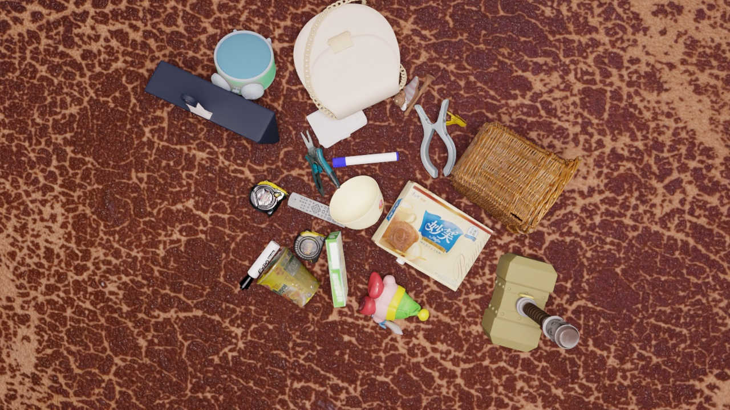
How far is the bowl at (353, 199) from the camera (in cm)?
110.8
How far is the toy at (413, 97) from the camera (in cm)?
112.0
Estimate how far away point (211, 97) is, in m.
0.963
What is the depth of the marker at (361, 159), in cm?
113.6
